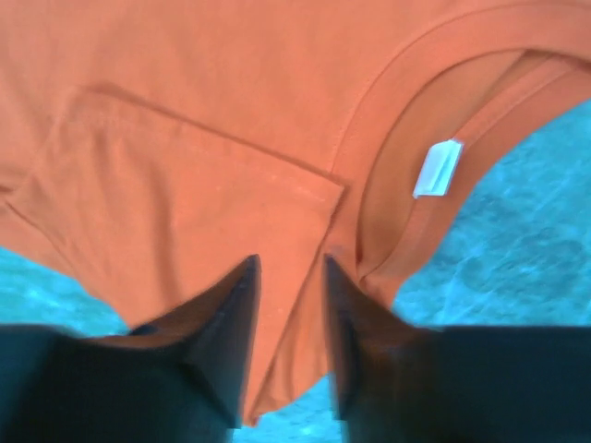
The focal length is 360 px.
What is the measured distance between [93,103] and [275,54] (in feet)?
0.337

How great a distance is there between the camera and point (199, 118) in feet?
0.642

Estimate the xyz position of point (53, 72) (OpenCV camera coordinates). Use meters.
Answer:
(-0.132, -0.078, 0.190)

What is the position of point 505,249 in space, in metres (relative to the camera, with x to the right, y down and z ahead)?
(0.121, 0.018, 0.215)

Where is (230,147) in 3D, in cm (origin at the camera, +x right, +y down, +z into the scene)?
(-4.0, -4.0, 20.0)

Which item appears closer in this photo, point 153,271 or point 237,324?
point 237,324

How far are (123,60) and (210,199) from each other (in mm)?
85

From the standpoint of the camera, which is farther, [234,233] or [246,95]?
[234,233]

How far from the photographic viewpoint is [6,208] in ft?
0.717

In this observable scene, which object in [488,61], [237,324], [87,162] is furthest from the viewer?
[87,162]

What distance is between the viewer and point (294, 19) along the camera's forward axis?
0.177 meters

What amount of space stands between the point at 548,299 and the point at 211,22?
252 millimetres

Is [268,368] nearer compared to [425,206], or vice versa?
[425,206]

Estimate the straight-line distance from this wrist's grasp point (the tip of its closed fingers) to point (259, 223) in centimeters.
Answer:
7.1

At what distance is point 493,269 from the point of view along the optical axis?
0.721 feet

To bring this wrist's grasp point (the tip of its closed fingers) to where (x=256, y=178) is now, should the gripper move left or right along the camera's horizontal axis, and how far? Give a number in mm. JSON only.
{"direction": "left", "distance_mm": 21}

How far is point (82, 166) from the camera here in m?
0.208

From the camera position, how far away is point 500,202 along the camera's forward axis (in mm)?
205

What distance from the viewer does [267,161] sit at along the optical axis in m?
0.202

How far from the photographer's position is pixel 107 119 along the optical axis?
19.8 centimetres

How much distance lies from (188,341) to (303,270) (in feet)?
0.532

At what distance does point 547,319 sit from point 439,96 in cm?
15.9

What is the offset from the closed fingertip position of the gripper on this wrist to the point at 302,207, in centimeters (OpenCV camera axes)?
(0.5, -2.6, 6.2)

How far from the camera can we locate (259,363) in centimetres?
24.4

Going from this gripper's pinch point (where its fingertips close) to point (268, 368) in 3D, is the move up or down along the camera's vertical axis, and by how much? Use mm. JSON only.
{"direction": "down", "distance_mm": 83}

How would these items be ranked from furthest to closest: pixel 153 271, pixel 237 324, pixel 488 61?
1. pixel 153 271
2. pixel 488 61
3. pixel 237 324

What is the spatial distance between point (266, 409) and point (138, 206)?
0.162 m
